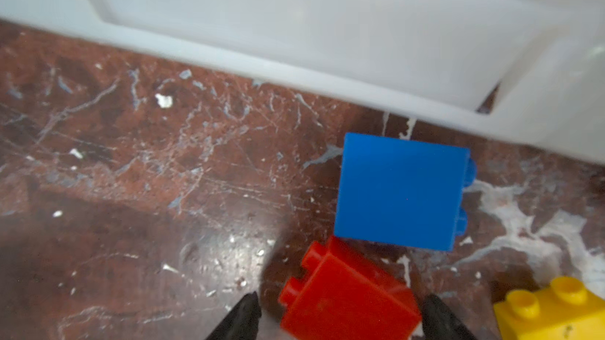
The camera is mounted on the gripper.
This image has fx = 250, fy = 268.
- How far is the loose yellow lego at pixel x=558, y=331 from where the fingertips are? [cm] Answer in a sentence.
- Measured from the fingertips, the loose yellow lego at pixel x=558, y=331 is 7.5 cm away.
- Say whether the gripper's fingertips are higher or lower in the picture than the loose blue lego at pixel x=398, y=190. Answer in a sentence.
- In the picture, the gripper's fingertips appear lower than the loose blue lego at pixel x=398, y=190.
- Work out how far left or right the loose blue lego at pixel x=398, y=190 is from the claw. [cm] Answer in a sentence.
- The side offset from the fingertips to the loose blue lego at pixel x=398, y=190 works out to 2.0 cm to the right.
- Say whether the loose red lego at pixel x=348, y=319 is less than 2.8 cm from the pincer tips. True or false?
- True
